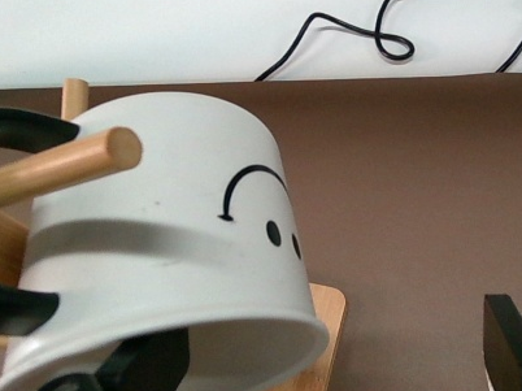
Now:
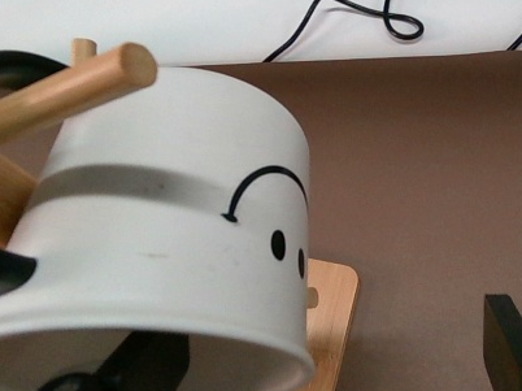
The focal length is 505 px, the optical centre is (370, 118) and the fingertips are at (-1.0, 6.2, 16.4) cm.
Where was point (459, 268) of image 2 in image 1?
[445, 290]
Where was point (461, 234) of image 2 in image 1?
[448, 256]
